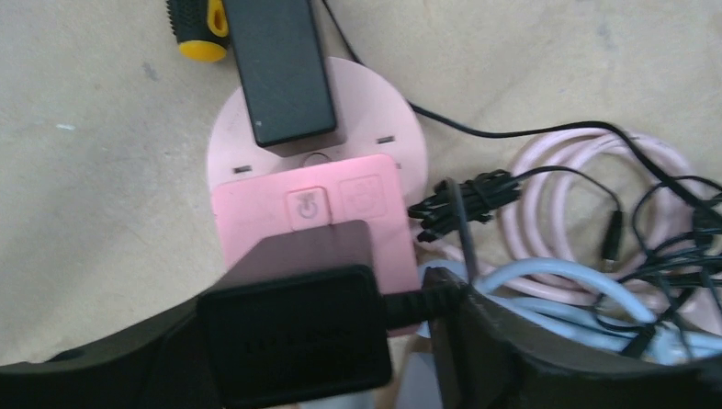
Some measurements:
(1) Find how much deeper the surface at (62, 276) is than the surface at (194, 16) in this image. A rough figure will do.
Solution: Approx. 4 centimeters
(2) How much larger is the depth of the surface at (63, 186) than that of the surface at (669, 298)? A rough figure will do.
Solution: Approx. 3 centimeters
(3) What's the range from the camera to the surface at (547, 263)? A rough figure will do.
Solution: Approx. 18 centimeters
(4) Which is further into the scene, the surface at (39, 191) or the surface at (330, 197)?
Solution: The surface at (39, 191)
